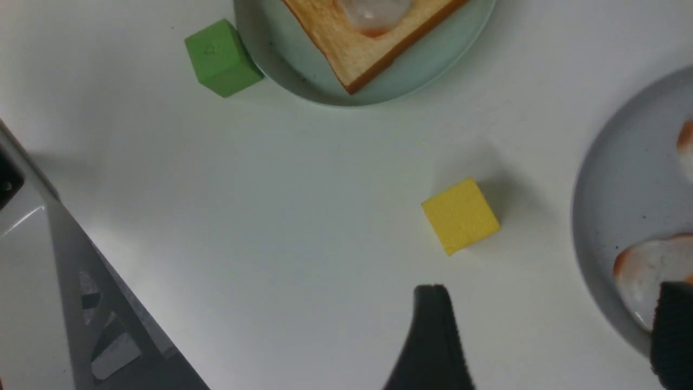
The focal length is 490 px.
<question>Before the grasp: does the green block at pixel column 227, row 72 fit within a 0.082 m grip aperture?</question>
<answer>yes</answer>
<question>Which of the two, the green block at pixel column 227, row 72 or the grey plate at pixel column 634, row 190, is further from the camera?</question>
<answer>the green block</answer>
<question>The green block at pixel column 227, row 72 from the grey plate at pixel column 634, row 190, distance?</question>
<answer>0.271 m</answer>
